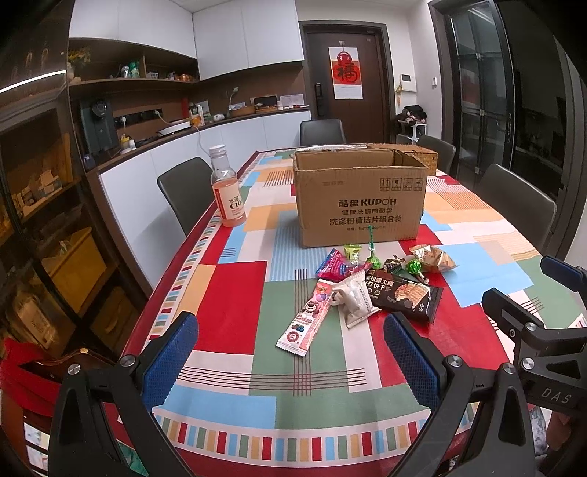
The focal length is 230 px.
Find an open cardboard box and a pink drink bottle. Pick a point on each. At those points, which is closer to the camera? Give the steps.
Open cardboard box: pixel (361, 200), depth ≈ 35.5 cm
Pink drink bottle: pixel (228, 187), depth ≈ 48.1 cm
Depths: 35.5 < 48.1
Closer: open cardboard box
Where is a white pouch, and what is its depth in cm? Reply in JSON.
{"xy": [354, 297], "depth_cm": 27.0}
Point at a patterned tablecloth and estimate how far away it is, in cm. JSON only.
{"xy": [239, 294], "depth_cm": 34.7}
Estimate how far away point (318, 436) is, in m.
0.165
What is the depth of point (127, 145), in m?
1.070
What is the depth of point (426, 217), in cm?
47.1
